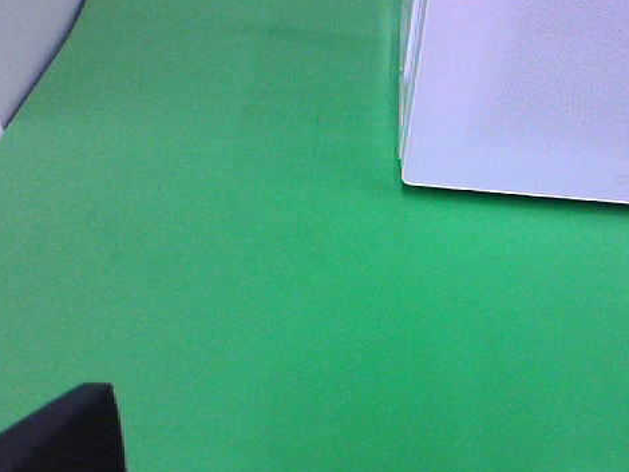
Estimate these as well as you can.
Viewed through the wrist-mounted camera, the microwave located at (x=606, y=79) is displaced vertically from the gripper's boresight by 3 cm up.
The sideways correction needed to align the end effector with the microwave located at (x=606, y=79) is 15 cm to the right.
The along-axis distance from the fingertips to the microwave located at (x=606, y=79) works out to 35 cm.
